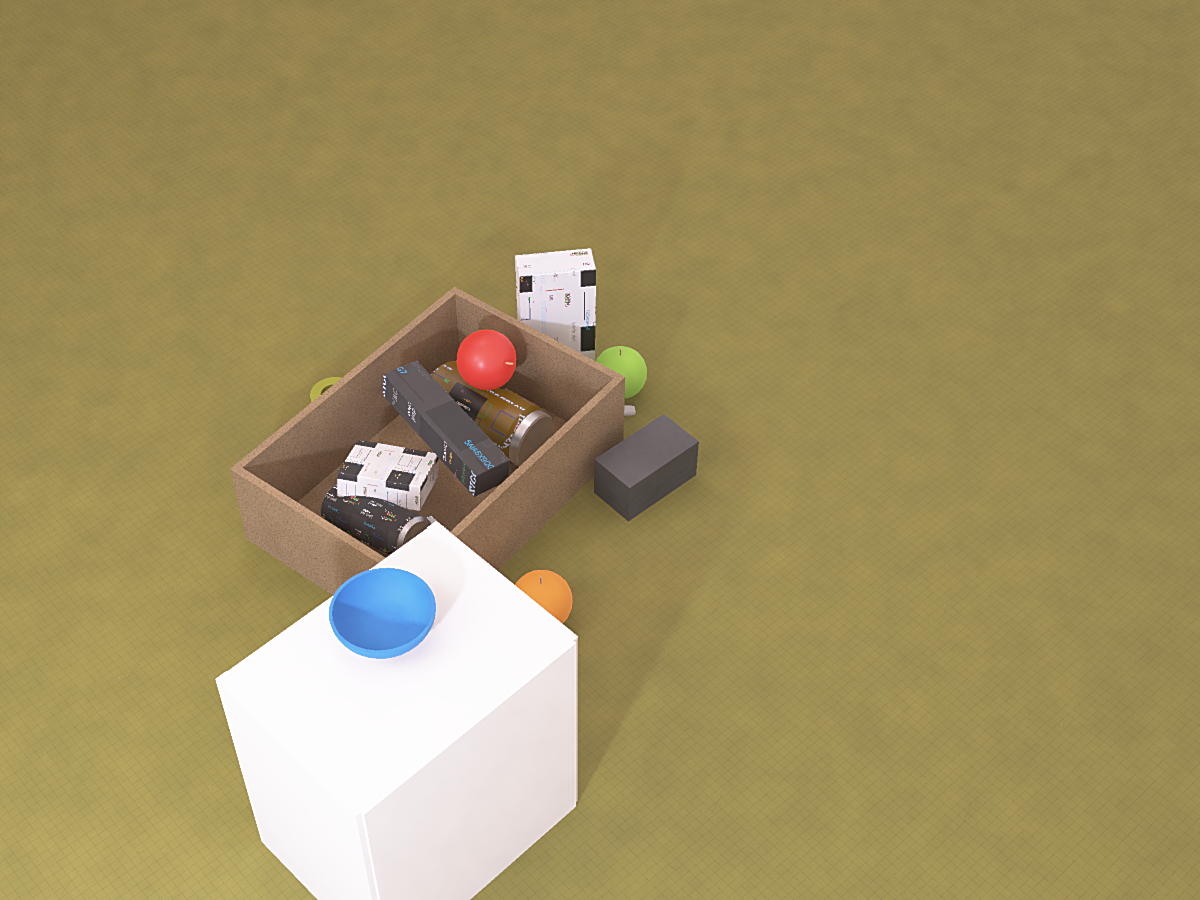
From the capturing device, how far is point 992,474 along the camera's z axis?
1.939 metres

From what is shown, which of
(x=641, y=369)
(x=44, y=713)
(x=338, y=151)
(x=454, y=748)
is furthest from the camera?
(x=338, y=151)

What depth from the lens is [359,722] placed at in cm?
136.3

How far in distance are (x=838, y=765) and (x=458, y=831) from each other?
428 mm

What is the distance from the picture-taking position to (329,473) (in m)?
1.922

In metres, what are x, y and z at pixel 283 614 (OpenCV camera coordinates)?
(-0.350, 0.182, 1.785)

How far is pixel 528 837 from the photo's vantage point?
1.578m

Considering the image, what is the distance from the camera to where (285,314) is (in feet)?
6.952

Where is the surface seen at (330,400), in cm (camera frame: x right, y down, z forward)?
(-31.0, -5.7, 185.3)

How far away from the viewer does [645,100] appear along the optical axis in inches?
96.67

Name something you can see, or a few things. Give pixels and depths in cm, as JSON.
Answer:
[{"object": "box", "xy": [446, 428], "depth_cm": 180.7}, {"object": "can", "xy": [372, 520], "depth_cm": 175.9}]

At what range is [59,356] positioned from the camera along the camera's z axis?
206.0 cm

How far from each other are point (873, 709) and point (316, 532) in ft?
2.045

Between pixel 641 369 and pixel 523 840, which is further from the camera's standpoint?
pixel 641 369

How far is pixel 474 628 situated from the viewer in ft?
4.695

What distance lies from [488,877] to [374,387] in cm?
62.6

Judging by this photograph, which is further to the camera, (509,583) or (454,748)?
(509,583)

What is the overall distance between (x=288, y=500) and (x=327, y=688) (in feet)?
1.306
